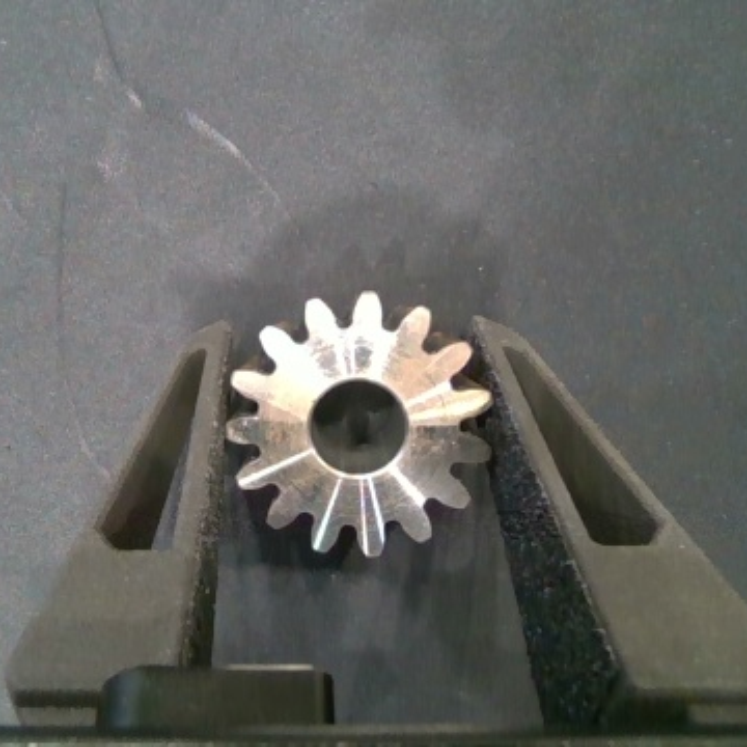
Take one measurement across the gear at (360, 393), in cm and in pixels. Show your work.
Physical size ≈ 3.8 cm
Opposite edges: (355, 527), (364, 293)
Apparent size = √((364 - 355)² + (527 - 293)²) = 234 px
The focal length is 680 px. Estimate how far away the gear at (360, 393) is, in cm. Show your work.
Depth = focal length · physical size / apparent size = 680 · 3.8 / 234 = 11.0 cm
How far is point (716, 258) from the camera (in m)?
0.115
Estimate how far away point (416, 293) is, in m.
0.122
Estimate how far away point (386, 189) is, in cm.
12.0
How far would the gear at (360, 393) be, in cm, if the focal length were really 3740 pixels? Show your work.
Depth = focal length · physical size / apparent size = 3740 · 3.8 / 234 = 60.7 cm
